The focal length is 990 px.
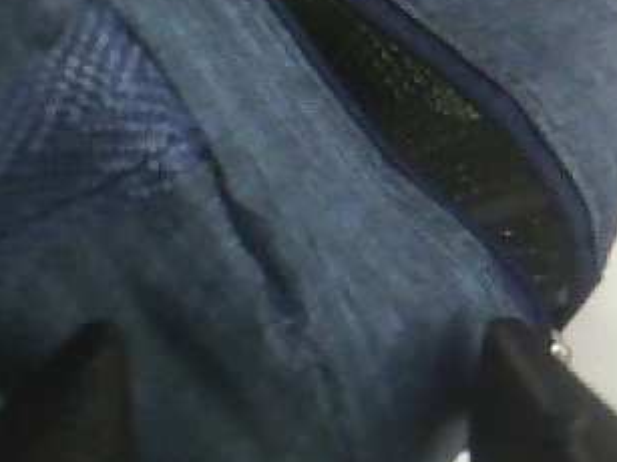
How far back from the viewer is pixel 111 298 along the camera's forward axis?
0.105 metres

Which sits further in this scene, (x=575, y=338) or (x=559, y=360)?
(x=575, y=338)

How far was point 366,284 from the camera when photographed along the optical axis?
0.348ft

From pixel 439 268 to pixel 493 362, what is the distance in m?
0.012

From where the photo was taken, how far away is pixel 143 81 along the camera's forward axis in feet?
0.311

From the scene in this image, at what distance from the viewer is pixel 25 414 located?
0.309ft

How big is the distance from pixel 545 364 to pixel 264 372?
0.029m

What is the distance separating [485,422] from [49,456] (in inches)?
1.90

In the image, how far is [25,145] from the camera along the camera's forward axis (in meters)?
0.091

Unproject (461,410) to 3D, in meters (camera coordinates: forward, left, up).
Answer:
(0.117, -0.017, -0.020)

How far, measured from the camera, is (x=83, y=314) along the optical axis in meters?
0.108

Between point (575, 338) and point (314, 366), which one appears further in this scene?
point (575, 338)

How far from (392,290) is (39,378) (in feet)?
0.124

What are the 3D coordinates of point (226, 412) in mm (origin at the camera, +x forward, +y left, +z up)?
(109, 9, -19)

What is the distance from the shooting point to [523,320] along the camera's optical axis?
0.401 ft

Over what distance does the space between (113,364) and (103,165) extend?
0.025m

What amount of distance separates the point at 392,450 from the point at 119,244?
0.119 feet

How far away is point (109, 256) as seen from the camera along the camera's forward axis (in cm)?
10.2

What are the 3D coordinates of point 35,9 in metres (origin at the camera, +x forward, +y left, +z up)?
(0.096, 0.027, 0.022)

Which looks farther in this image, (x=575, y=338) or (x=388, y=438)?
(x=575, y=338)

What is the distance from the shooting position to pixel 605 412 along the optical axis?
3.78 inches
